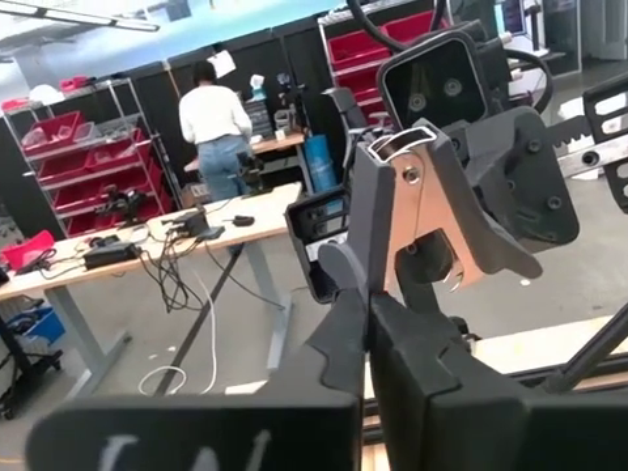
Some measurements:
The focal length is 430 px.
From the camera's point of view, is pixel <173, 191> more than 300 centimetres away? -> Yes.
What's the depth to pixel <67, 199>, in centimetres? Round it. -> 499 centimetres.
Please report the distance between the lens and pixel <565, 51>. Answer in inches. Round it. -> 183 inches.
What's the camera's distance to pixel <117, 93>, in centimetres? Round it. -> 497 centimetres.
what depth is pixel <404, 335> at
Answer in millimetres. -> 78 millimetres.
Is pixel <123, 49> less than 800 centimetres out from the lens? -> Yes.
